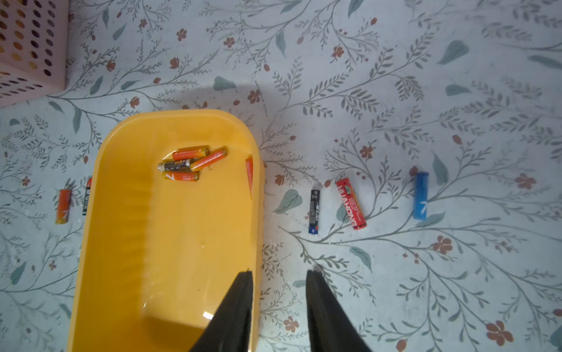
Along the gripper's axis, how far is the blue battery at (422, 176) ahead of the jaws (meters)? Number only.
0.11
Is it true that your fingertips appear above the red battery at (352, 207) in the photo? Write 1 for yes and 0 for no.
0
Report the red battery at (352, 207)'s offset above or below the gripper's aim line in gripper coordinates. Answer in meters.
down: 0.03
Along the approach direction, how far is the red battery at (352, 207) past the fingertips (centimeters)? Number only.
10
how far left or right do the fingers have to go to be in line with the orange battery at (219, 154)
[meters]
left: 0.07
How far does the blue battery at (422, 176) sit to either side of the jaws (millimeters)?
right: 137
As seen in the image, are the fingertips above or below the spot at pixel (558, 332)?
above
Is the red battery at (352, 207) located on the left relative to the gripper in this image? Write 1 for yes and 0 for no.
0
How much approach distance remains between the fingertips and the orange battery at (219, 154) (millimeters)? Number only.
150
